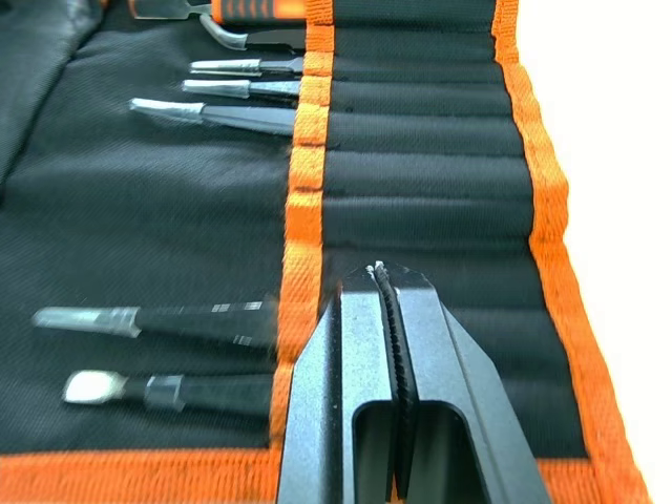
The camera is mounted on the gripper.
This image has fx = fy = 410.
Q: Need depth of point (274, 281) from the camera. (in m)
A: 0.107 m
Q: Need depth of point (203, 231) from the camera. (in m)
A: 0.114 m
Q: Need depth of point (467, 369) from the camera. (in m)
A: 0.064 m
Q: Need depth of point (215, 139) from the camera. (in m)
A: 0.131 m
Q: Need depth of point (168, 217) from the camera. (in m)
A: 0.115 m
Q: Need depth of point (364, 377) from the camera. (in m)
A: 0.061 m
